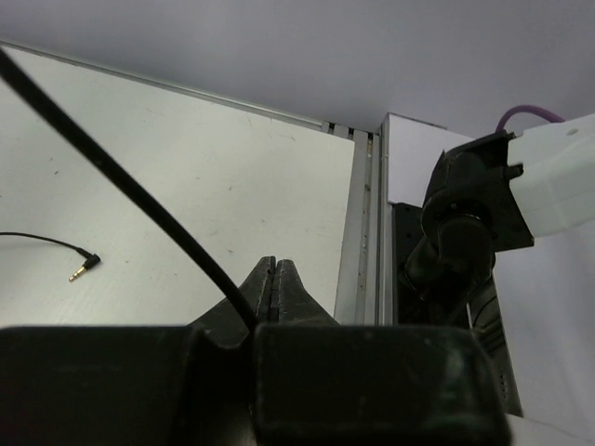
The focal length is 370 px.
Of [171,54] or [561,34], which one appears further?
[171,54]

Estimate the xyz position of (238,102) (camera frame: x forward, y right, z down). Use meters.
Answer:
(0.539, -0.077, -0.183)

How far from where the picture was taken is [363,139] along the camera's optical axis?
0.535 meters

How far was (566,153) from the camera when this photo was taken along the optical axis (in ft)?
0.704

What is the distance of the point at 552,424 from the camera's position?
0.982 feet

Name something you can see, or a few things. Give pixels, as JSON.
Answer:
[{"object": "cord", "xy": [139, 195]}]

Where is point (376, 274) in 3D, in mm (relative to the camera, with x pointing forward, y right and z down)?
(380, 90, 50)

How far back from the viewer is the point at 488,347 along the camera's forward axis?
33.8cm

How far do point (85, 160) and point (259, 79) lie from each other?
0.266 m

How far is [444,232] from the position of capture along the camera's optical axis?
0.260 m

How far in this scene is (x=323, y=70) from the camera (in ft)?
1.668

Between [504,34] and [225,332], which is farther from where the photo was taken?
[504,34]

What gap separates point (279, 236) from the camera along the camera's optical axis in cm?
36.8

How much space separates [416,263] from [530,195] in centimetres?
12.3

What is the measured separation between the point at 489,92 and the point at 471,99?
23mm

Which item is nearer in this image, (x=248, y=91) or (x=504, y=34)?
(x=504, y=34)

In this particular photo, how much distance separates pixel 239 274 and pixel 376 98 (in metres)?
0.351

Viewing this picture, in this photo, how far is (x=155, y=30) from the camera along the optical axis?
50.0 centimetres
